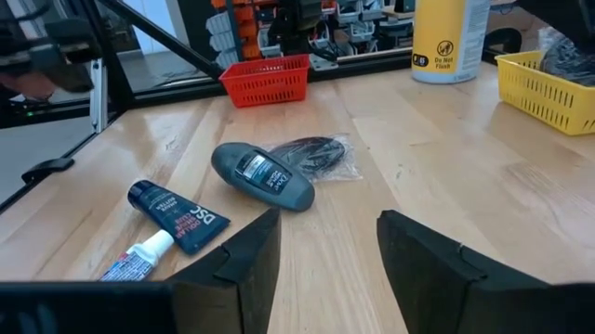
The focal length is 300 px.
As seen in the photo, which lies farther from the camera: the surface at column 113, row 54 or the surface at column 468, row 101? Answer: The surface at column 113, row 54.
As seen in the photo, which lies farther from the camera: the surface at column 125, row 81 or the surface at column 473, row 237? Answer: The surface at column 125, row 81.
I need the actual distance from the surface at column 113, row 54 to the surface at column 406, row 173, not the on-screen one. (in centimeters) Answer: 56.3 cm.
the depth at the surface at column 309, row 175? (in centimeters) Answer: 31.9 cm.
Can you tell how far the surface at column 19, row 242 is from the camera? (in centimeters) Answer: 28.7 cm.
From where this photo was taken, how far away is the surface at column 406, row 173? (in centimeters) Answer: 30.1 cm.
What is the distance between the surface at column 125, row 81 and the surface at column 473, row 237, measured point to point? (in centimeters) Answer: 63.0 cm.
